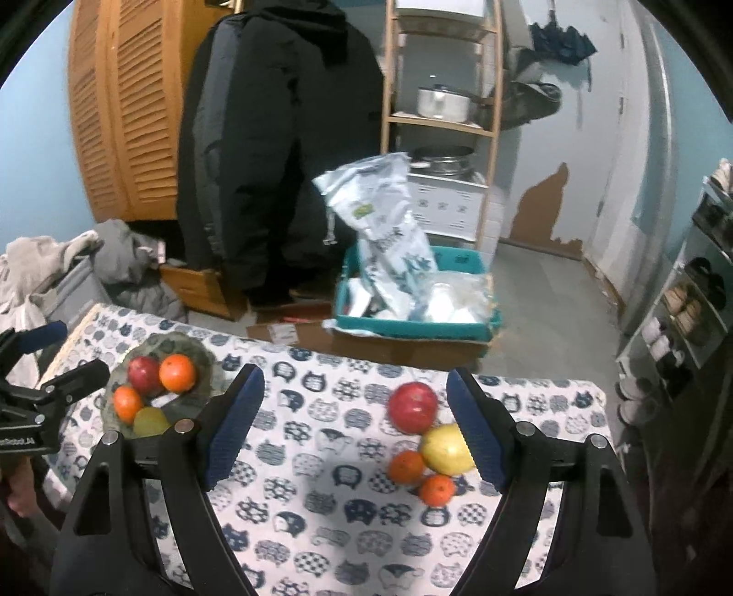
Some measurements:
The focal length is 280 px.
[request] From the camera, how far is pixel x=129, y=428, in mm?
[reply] 332 mm
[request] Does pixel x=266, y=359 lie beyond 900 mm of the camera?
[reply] no
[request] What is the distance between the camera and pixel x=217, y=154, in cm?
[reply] 52.3 cm
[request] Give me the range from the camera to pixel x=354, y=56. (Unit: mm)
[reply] 605 mm
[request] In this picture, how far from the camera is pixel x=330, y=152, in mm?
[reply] 563 mm
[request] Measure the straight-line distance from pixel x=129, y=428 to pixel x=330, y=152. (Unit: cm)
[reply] 67.7 cm
